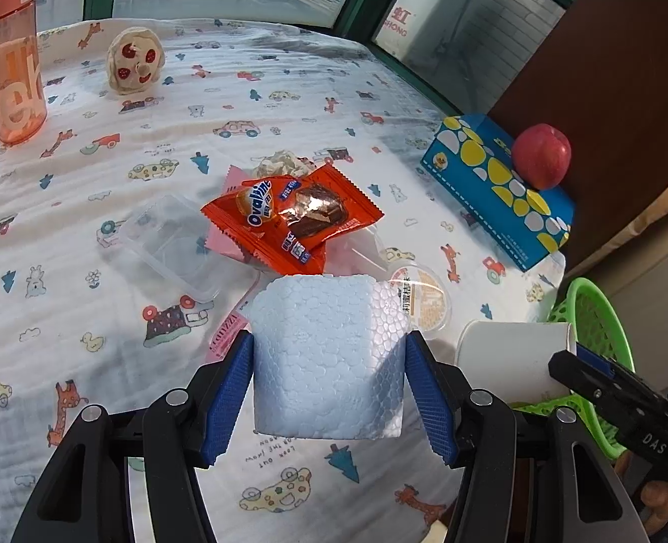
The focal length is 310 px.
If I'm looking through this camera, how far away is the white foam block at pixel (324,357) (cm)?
I'd say 10.6 cm.
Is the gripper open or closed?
Partly open, around a foam block
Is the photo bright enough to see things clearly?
Yes, the scene is well lit and the main objects are easy to see.
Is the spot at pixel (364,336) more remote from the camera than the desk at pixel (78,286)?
no
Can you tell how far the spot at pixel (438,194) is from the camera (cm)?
Depth: 39.1 cm.
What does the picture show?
A gripper holds a white foam block over a table with a patterned cloth, with a red snack packet, clear plastic containers, a blue box with a red fruit on it and a green basket nearby.
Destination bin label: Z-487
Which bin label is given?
The destination bin label is Z-487.
